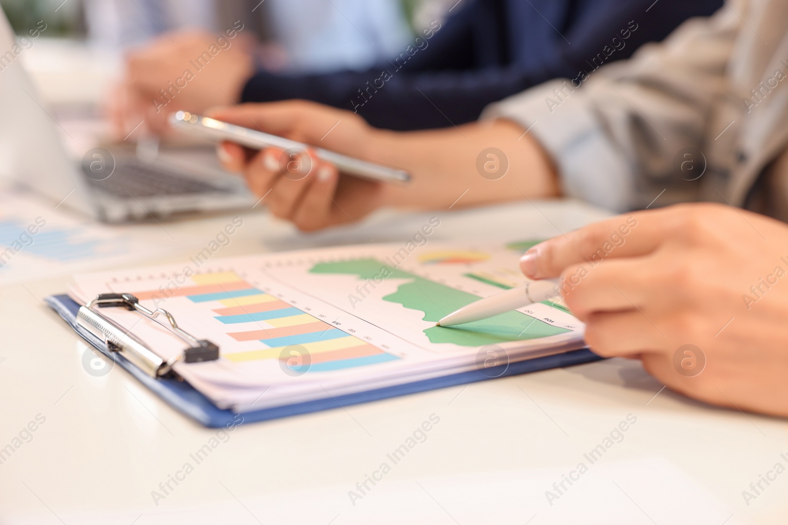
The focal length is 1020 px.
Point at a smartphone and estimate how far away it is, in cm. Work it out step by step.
Position in the image: (283, 144)
Edge pixels: (169, 115), (408, 179)
Size in the image = sqrt((408 - 169)**2 + (179 - 115)**2) = 247 px
True size ~ 16.0 cm
Distance = focal length * true size / size in the image = 1020 * 16.0 / 247 = 66.1 cm
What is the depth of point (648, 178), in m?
0.789
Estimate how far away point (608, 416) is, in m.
0.443
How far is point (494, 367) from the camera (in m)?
0.470
